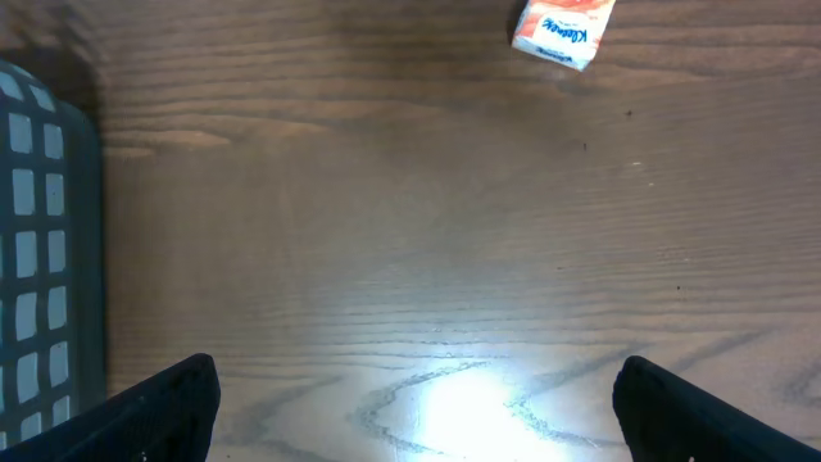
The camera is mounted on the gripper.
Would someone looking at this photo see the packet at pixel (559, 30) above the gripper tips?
Yes.
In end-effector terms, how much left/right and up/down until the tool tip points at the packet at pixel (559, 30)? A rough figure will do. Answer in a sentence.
Shift it 9 centimetres to the right and 7 centimetres up.
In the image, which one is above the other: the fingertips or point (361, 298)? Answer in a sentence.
Point (361, 298) appears above the fingertips in the image.
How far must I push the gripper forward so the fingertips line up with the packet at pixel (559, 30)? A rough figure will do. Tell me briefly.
Around 23 centimetres to go.
